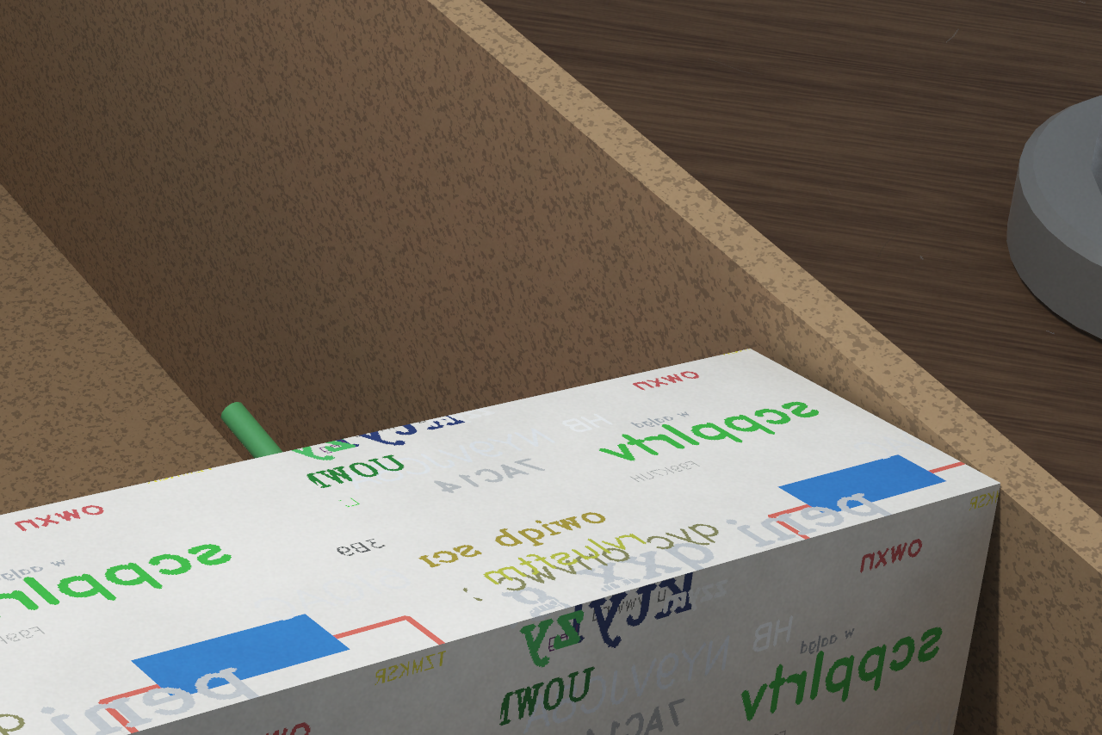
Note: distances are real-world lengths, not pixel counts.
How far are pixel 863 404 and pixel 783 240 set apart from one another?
386mm

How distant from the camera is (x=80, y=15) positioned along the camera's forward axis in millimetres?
748

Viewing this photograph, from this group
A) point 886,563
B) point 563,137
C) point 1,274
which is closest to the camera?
point 886,563

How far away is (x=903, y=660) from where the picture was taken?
45.6 cm

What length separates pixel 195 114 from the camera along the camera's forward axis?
702mm

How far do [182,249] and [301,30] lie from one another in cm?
13.9

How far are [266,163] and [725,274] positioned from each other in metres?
0.20

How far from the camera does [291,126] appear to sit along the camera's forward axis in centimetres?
65.2

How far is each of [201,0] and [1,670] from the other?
34.0 cm

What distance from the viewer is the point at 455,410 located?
632 mm

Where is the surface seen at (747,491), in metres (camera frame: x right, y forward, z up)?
(0.034, 0.440, -0.021)

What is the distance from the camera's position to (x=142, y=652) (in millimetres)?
369

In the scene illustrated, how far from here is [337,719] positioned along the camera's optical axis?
373 mm

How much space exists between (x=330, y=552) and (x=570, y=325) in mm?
171

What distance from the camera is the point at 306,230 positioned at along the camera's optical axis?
0.67 metres

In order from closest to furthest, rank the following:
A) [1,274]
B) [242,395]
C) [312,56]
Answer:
[312,56], [242,395], [1,274]

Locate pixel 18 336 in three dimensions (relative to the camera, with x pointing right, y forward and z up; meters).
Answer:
(-0.168, 0.808, 0.010)

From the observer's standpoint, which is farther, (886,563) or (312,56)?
(312,56)

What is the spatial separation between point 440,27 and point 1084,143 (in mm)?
350

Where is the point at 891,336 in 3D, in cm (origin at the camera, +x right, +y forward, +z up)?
(11.0, 82.8, 1.0)

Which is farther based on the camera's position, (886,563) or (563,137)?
(563,137)

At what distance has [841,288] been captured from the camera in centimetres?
84.6
